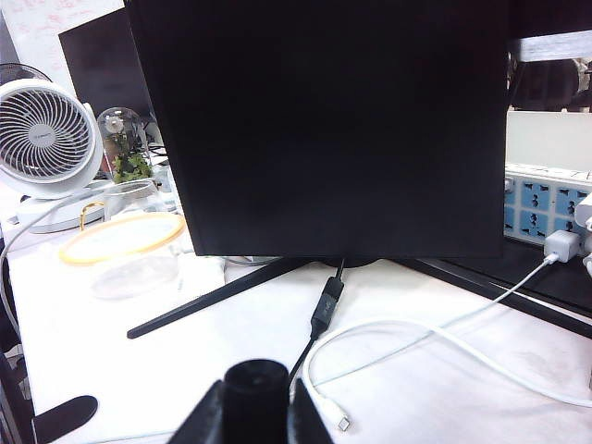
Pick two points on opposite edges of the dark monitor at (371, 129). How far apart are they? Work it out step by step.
Physical span ~ 35.0 cm
Edges: (161, 129), (504, 129)
Span in pixels = 504 - 161 = 343 px
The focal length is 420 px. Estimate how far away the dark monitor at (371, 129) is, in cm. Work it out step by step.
Distance = focal length * physical span / span in pixels = 420 * 35.0 / 343 = 42.9 cm
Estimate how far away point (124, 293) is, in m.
0.57
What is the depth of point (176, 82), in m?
0.44
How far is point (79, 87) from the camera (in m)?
1.76
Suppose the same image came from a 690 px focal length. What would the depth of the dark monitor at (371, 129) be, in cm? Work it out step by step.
Distance = focal length * physical span / span in pixels = 690 * 35.0 / 343 = 70.4 cm
